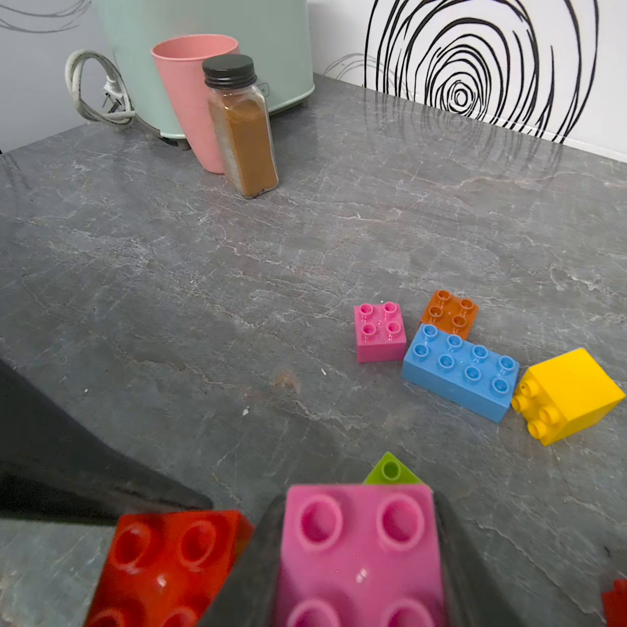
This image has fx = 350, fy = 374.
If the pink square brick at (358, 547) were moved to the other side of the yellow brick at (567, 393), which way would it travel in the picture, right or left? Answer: right
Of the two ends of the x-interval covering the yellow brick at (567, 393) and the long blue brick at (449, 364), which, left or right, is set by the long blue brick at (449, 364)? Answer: left
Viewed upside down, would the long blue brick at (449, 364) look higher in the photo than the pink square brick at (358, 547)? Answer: no
